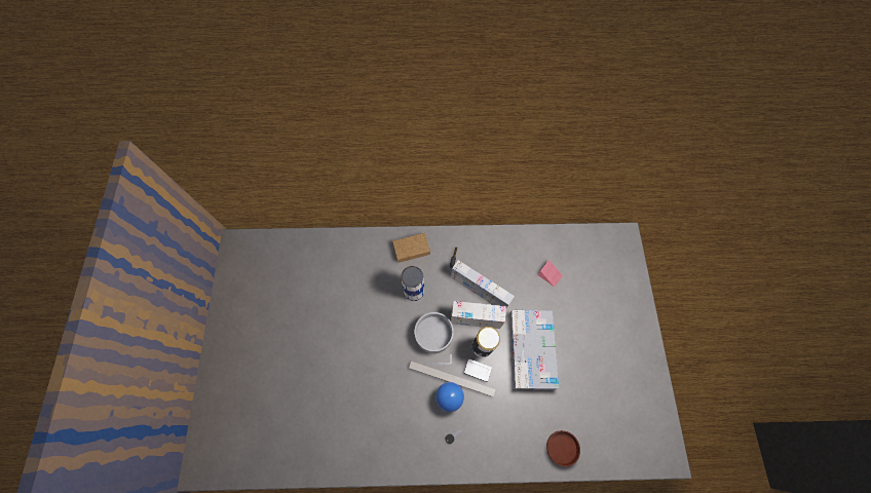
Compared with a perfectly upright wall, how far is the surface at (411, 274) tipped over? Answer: 89°
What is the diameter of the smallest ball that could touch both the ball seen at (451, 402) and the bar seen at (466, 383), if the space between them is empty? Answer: 8mm
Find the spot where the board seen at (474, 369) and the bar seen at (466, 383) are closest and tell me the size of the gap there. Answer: 11mm
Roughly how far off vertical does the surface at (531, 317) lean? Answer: 90°
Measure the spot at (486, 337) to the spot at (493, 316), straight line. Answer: 76mm
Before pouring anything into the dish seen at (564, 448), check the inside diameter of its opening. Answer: 69mm
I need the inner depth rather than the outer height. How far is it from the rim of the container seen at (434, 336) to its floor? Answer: 36mm
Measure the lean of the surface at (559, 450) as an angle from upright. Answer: 90°
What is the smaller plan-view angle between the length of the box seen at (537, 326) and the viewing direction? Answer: 0°
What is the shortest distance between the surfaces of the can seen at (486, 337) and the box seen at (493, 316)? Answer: 23mm
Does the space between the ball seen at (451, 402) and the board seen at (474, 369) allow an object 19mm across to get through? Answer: yes
